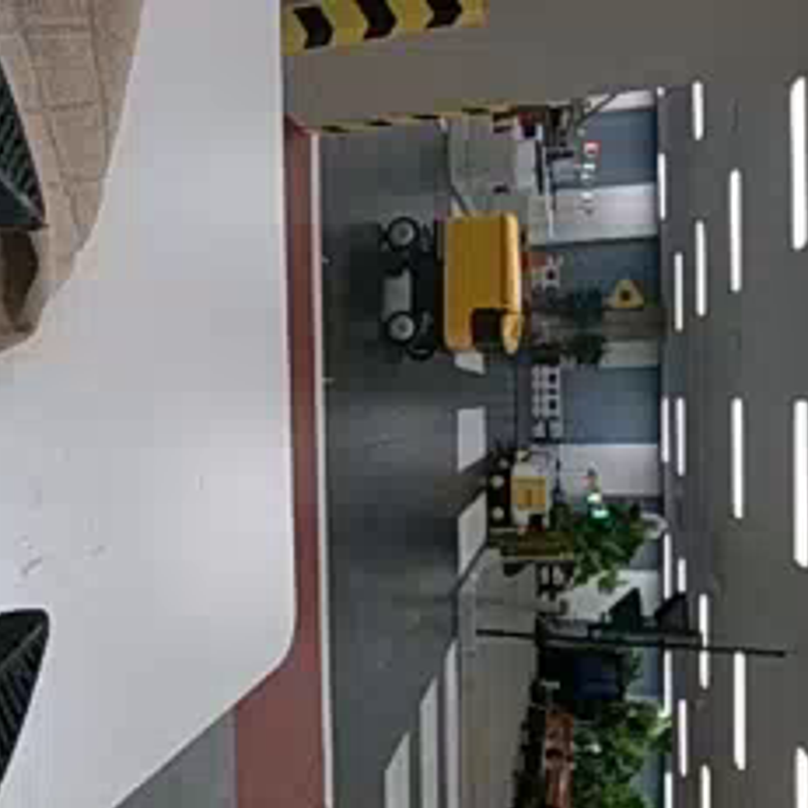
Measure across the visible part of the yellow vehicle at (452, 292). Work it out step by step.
Actual size ≈ 71.2 cm
Edge pixels: (450, 223), (454, 353)
Size in pixels = √((454 − 450)² + (353 − 223)²) = 130 px
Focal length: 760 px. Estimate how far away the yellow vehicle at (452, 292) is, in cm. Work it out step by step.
Depth = focal length × actual size ÷ size in pixels = 760 × 71.2 ÷ 130 = 416.2 cm
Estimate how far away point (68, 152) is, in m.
0.330
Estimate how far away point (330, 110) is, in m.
2.798
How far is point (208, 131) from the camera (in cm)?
51.3
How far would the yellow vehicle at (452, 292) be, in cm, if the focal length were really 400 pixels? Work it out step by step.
Depth = focal length × actual size ÷ size in pixels = 400 × 71.2 ÷ 130 = 219.1 cm
